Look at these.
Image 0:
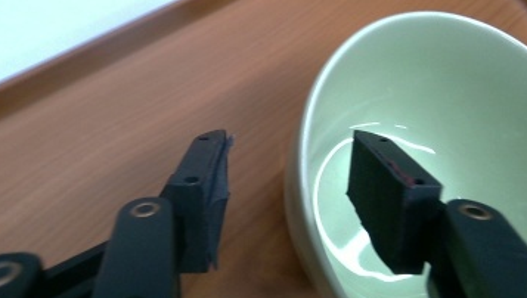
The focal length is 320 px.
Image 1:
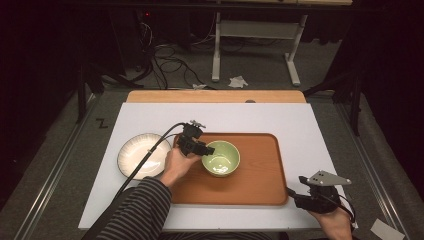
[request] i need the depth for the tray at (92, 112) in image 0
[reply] About 13.4cm.
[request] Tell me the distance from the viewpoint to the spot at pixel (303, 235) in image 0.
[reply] About 8.9cm.
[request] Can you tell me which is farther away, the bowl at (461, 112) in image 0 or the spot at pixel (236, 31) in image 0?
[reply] The spot at pixel (236, 31) in image 0.
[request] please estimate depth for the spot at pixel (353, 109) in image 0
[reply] About 14.4cm.
